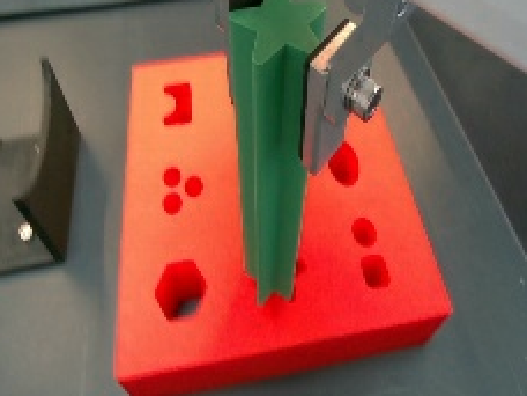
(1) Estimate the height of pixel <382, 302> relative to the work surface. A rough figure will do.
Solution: 5cm.
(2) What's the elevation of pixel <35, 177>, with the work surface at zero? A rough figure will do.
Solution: 6cm.
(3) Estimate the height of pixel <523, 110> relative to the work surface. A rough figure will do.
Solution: 5cm.
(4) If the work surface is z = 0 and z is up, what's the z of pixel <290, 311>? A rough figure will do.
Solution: 5cm.
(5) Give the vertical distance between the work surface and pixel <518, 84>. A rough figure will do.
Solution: 6cm.
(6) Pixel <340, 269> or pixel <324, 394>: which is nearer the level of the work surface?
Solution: Pixel <324, 394>.
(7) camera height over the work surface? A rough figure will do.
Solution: 28cm.
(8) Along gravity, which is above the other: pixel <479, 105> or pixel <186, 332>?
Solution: Pixel <186, 332>.
